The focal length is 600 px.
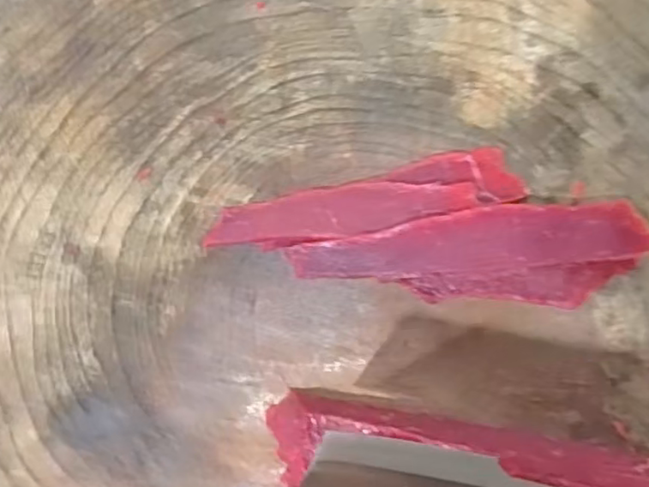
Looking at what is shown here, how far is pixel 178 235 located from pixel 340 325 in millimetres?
83

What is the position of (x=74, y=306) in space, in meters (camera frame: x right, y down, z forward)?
(-0.115, 0.029, 0.280)

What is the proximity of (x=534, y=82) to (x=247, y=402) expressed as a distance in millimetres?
182

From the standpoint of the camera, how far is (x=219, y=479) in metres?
0.271

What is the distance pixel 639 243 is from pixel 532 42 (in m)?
0.090

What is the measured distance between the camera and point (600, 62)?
236 millimetres

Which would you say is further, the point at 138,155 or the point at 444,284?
the point at 138,155

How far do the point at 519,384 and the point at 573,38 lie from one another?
14.2 cm

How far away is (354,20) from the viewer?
25.2 centimetres

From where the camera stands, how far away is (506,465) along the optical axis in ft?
0.715

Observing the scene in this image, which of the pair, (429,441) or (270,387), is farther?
(270,387)

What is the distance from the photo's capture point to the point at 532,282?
241mm

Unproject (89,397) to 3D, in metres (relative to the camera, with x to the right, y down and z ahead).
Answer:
(-0.108, 0.071, 0.282)

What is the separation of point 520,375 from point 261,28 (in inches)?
7.22

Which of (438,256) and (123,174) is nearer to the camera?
(438,256)

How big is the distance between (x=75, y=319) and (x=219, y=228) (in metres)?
0.082

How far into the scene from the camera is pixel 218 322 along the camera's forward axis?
10.56 inches

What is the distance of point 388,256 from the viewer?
0.776ft

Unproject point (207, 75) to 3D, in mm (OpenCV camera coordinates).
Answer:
(-51, -74, 265)

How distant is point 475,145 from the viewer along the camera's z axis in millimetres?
245

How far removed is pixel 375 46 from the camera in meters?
0.251
